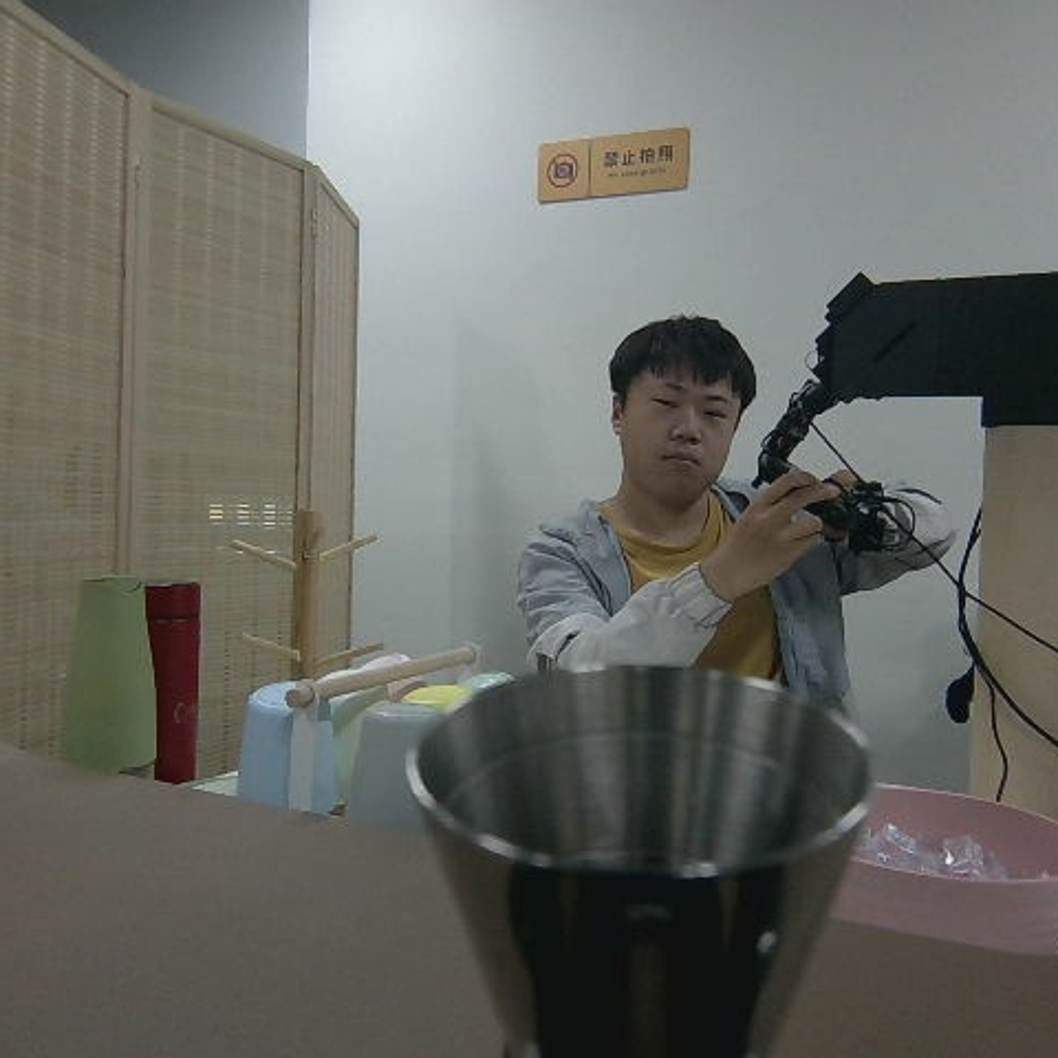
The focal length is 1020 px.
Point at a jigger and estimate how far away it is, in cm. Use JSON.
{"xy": [602, 931], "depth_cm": 16.7}
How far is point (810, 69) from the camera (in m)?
2.39
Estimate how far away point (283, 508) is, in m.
1.96
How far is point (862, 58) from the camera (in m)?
2.35
